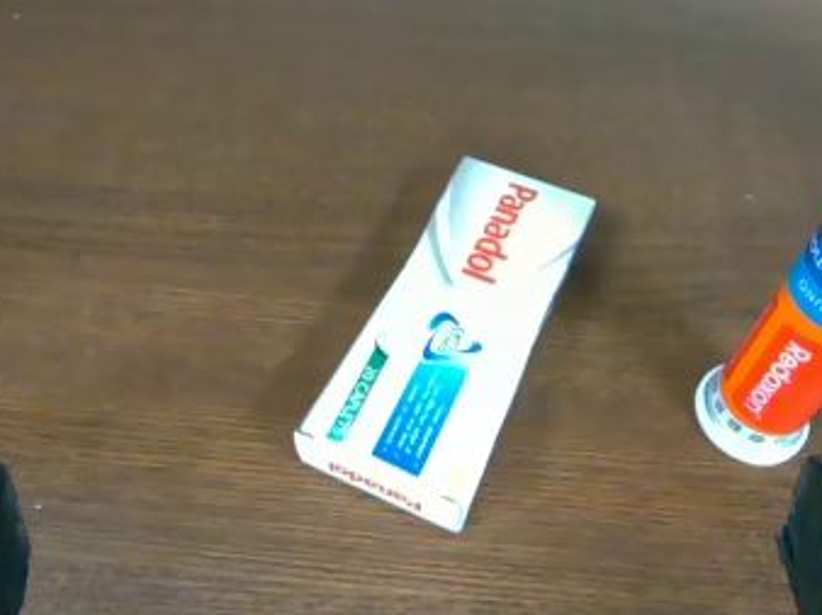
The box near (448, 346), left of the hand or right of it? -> Right.
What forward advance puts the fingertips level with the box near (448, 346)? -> 12.2 cm.
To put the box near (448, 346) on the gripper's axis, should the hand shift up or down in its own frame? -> Down.
